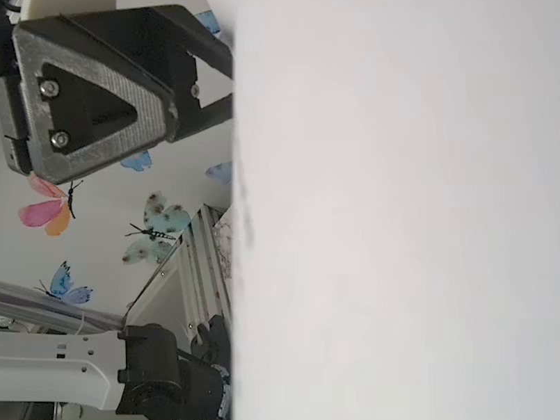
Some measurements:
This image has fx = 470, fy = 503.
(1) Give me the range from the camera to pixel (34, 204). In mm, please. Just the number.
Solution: 691
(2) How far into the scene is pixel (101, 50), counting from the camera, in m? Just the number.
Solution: 0.172
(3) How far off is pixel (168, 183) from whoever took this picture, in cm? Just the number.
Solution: 75.6
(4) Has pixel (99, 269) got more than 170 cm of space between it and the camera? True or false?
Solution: false
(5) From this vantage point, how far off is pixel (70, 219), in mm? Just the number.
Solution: 727
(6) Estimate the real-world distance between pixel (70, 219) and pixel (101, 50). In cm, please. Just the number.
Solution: 62.4
